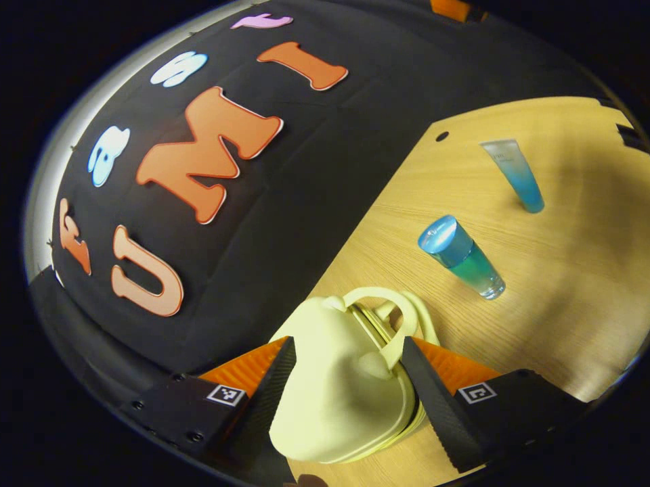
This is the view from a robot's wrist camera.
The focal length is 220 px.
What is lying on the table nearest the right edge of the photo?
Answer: It is a tube with a pale end that fades to blue.
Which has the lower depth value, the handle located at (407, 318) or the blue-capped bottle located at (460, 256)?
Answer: blue-capped bottle
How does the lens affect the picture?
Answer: It looks like a fisheye view, with curved distortion and dark corners.
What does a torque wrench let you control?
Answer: How tightly a fastener is turned
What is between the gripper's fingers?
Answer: A pale yellow case
